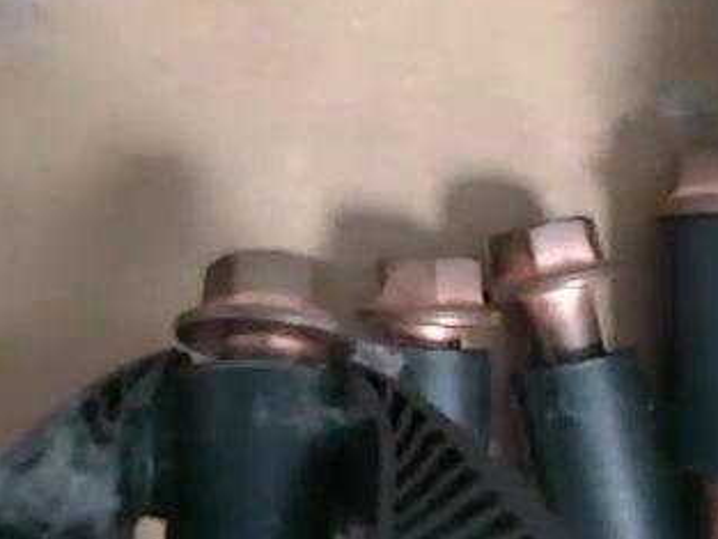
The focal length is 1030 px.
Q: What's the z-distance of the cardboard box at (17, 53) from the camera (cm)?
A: It's roughly 16.1 centimetres from the lens.
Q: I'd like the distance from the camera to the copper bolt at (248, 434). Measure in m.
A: The camera is 0.109 metres from the copper bolt at (248, 434).
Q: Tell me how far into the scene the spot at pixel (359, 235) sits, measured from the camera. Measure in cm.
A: 16.1 centimetres from the camera.
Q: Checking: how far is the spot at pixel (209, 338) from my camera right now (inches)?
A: 4.5 inches, roughly.
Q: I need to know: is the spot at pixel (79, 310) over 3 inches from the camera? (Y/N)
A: Y
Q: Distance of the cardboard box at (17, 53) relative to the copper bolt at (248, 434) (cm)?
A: 8.5 centimetres or so.
